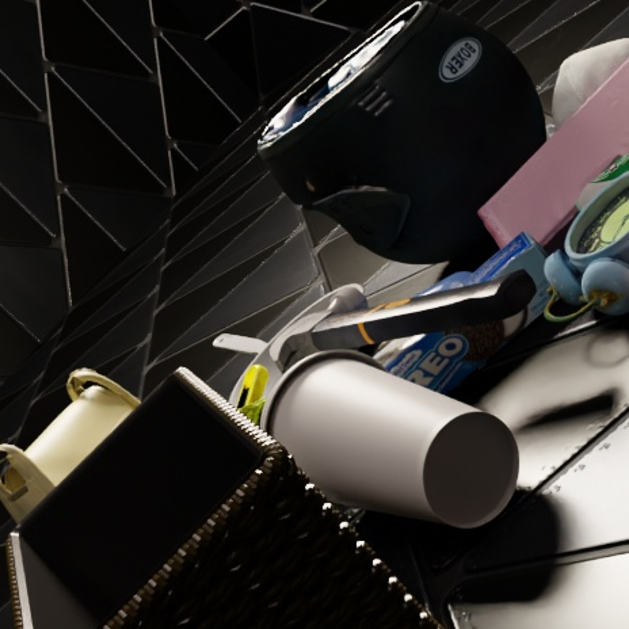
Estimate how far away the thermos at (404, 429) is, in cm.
94.3
